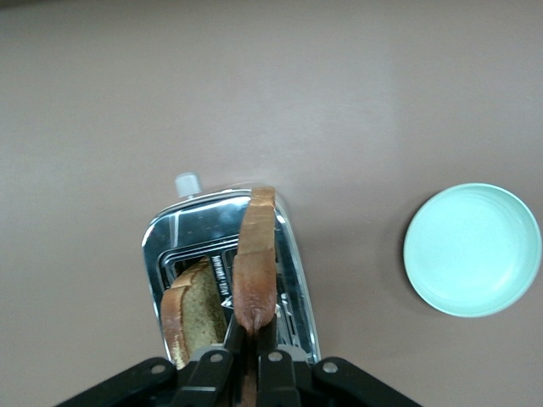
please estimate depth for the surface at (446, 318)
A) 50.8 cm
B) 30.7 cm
A)

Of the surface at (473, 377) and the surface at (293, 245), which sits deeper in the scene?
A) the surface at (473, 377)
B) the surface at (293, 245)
A)

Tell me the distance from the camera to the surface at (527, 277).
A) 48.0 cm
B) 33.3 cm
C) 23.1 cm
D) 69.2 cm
A)

